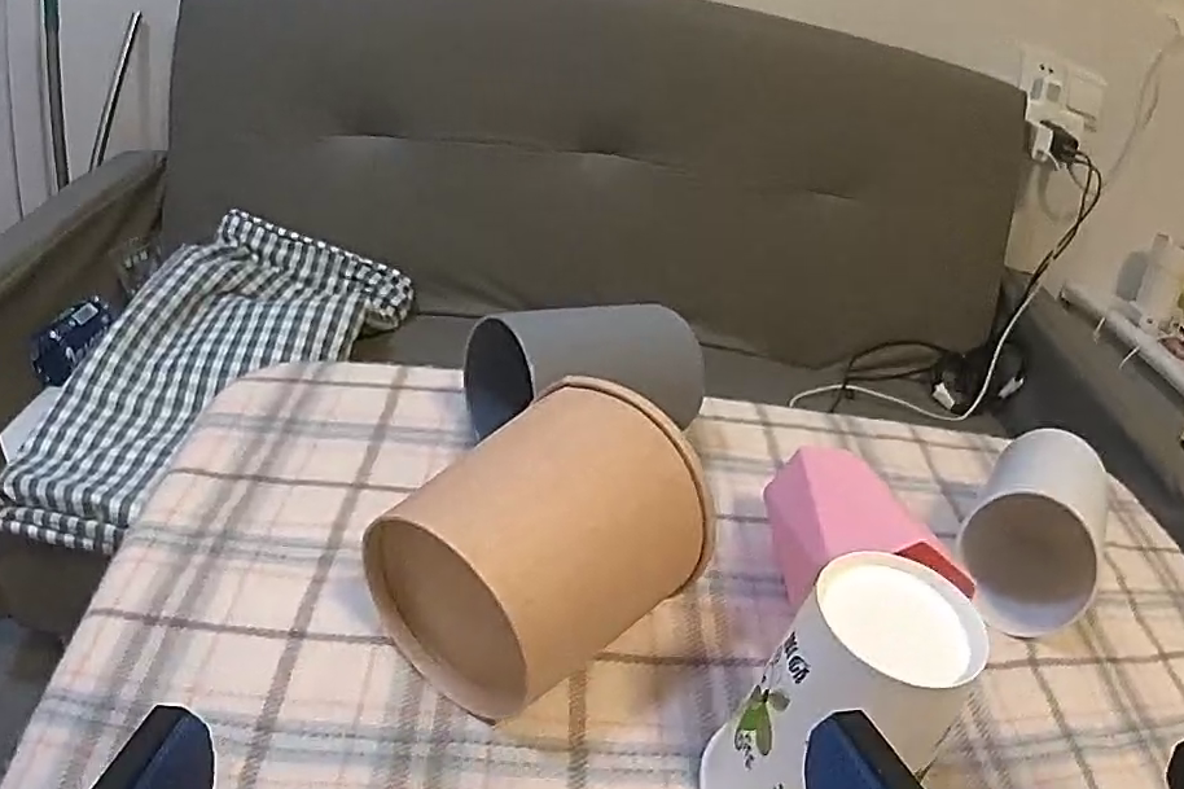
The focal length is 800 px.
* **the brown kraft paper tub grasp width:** 72 mm
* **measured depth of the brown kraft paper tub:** 219 mm
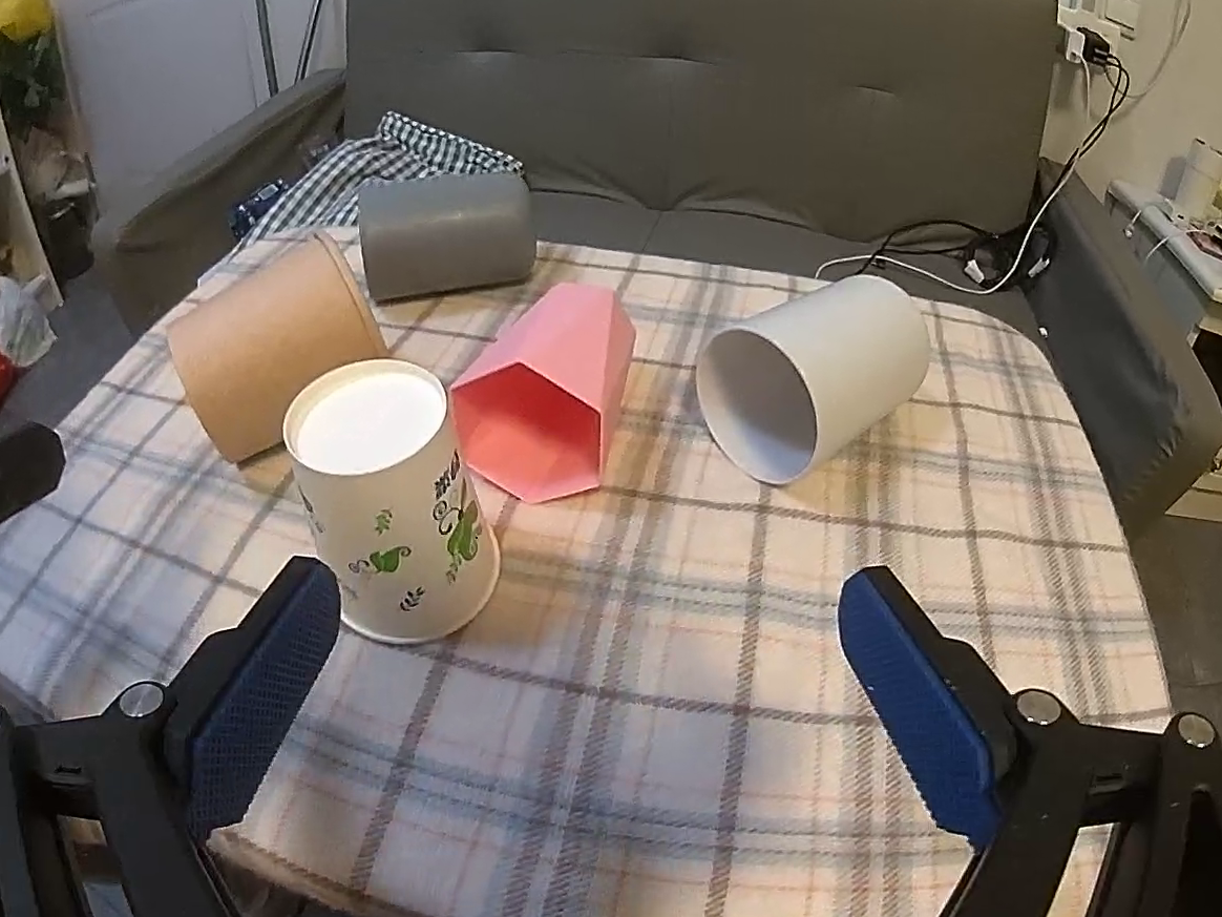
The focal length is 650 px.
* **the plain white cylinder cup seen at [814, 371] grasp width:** 65 mm
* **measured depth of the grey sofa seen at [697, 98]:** 873 mm
